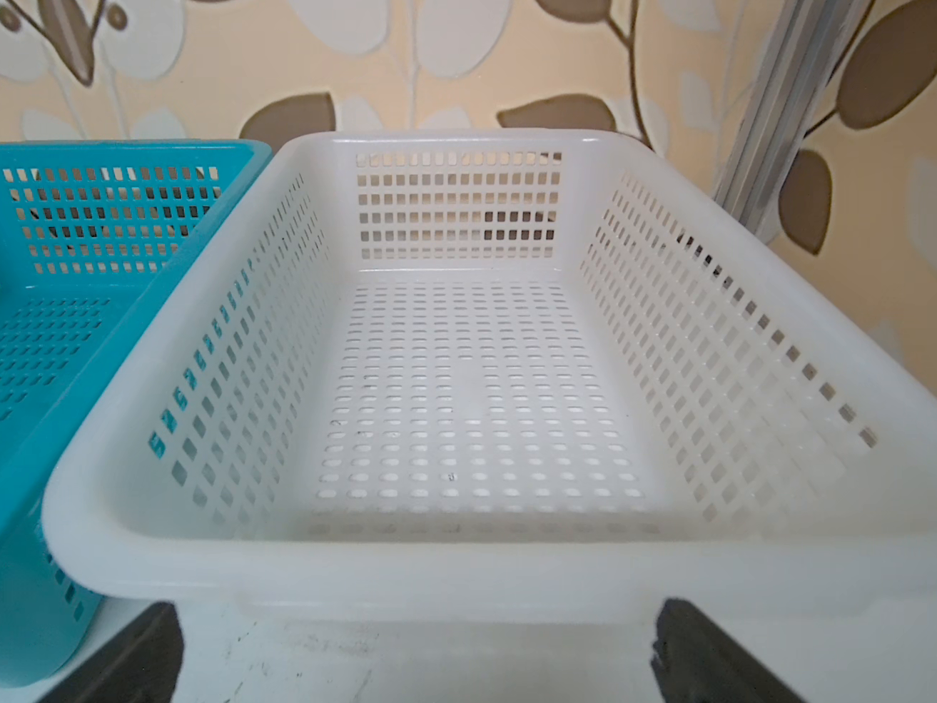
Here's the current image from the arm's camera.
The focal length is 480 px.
In this image, how far are the gripper's fingertips from the basket at pixel (484,390)? Report lengths in millimeters. The basket at pixel (484,390) is 223 mm away.
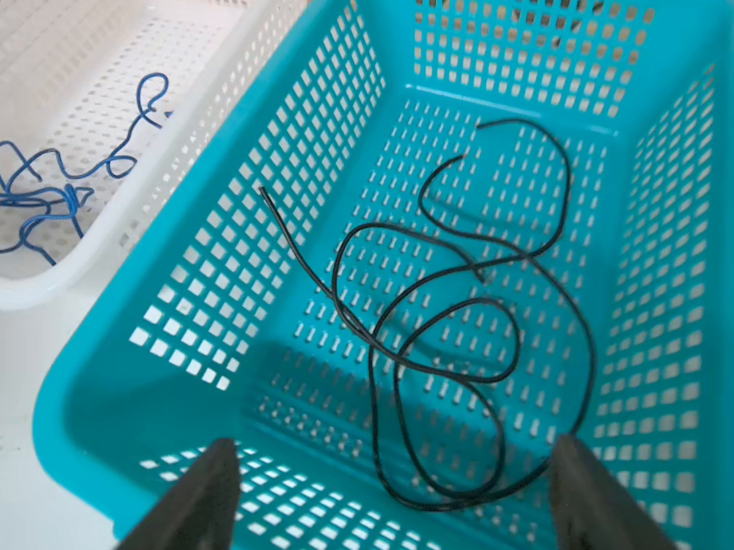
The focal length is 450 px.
In this image, how far are the gripper's fingertips from the teal basket at pixel (439,39)? Report lengths in millimeters. The teal basket at pixel (439,39) is 320 mm away.
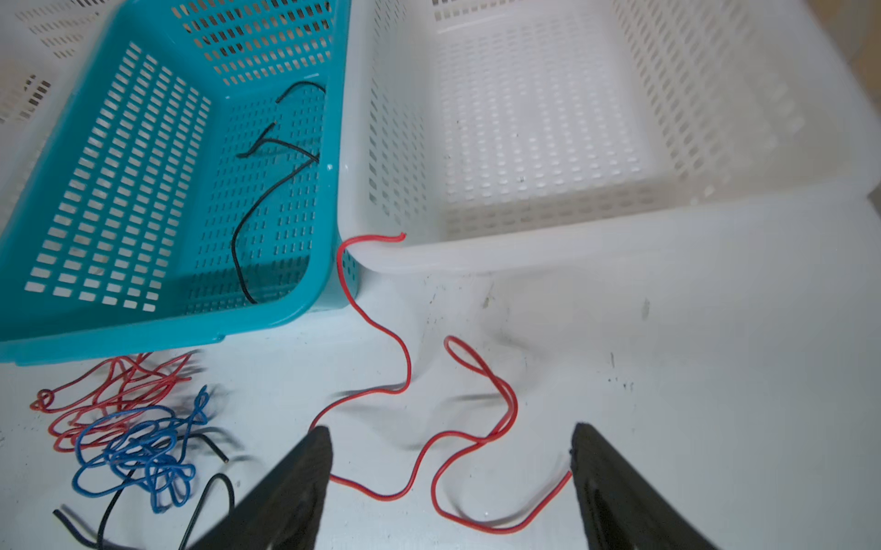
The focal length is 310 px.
In this image, how far are the gripper's fingertips from the teal basket at pixel (120,279)? Report lengths in millimeters. The teal basket at pixel (120,279) is 352 mm away.
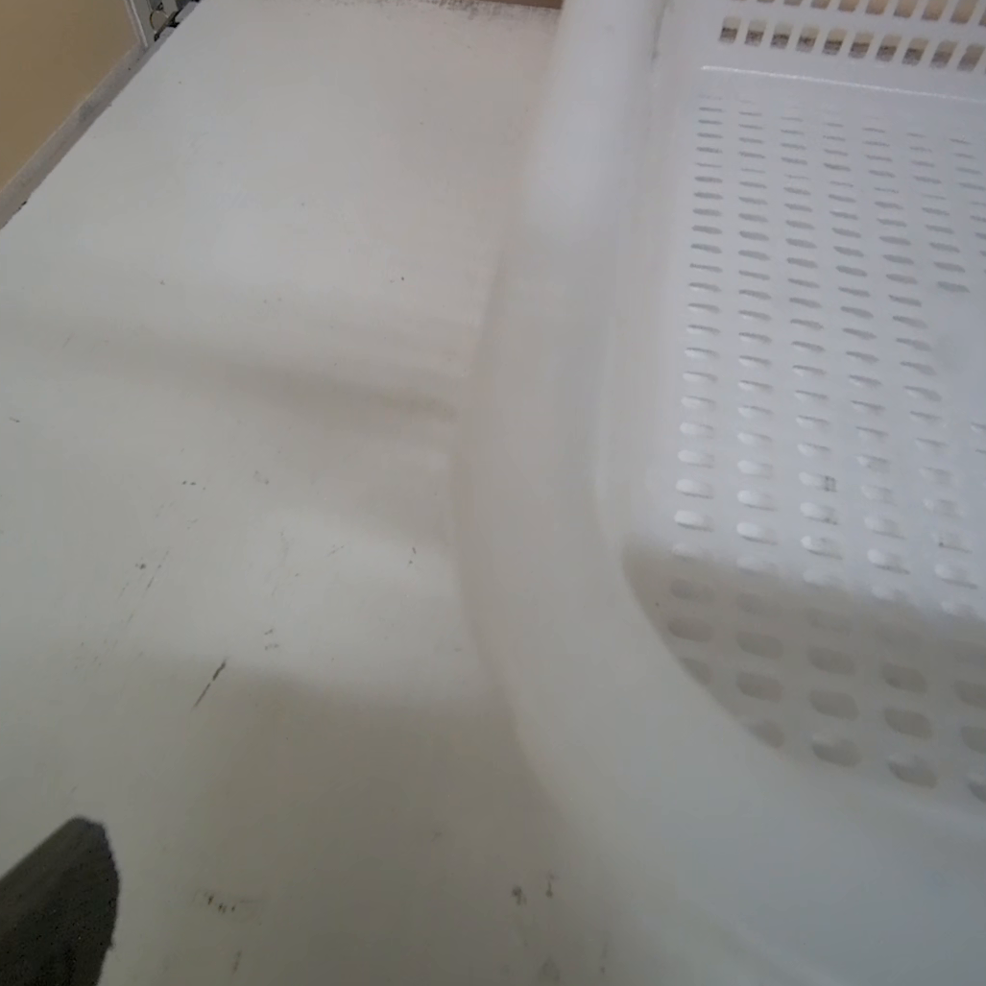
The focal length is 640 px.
In this image, how far are the gripper's fingertips from the basket at pixel (907,494)? Report lengths in millimeters. The basket at pixel (907,494) is 161 mm away.
